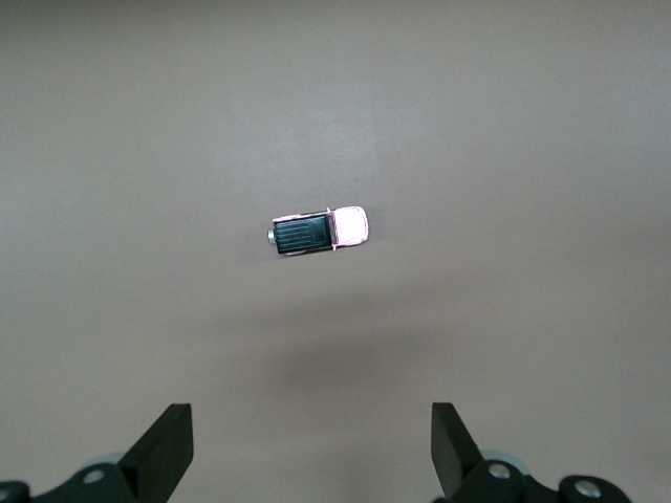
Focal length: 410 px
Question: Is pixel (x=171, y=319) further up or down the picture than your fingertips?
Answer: up

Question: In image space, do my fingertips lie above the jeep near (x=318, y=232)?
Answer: no

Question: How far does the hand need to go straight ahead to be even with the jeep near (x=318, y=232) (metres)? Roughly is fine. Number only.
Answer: 0.38

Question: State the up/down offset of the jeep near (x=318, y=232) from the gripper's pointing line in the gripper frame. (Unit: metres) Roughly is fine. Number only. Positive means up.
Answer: 0.06

